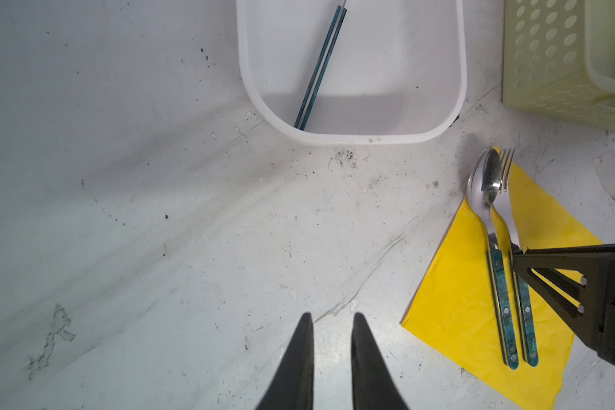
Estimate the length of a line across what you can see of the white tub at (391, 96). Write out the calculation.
Real size ≈ 16.2 cm
Edge pixels: (239, 59), (465, 59)
Size in pixels = 465 - 239 = 226 px
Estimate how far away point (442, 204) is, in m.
0.252
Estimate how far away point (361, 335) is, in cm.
8.0
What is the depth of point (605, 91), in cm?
19.9
